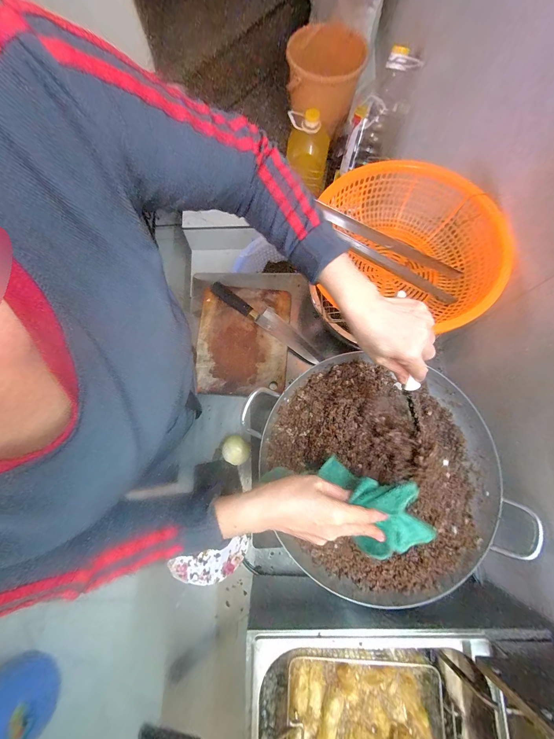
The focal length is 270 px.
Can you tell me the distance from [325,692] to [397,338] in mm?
504

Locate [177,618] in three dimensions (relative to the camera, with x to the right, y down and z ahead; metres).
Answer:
(-0.414, 1.037, 1.132)

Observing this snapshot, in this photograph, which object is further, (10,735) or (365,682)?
(10,735)

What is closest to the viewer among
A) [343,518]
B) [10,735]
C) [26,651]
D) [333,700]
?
[343,518]

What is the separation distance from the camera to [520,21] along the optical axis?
0.54 metres

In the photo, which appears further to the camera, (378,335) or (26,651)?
(26,651)

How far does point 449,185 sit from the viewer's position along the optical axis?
49.1cm

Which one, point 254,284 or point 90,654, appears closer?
point 254,284

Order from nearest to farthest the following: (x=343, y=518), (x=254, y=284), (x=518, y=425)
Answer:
(x=343, y=518) → (x=518, y=425) → (x=254, y=284)

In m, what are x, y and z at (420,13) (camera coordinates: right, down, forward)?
(0.368, -0.916, 0.700)

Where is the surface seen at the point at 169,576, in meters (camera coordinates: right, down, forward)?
(-0.500, 0.963, 1.270)

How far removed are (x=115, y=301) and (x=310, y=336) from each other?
0.48m

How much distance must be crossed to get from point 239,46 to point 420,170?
88.7cm

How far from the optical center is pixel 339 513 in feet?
0.92

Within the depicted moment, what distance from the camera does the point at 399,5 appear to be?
2.370 ft

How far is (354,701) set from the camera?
0.38 metres

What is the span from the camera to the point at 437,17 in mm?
675

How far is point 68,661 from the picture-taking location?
981 millimetres

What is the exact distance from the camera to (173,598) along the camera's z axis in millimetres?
1194

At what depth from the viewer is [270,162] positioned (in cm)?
28.1

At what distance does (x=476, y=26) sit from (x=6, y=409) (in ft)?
3.65

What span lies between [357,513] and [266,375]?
0.37 metres

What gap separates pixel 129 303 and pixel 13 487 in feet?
0.47
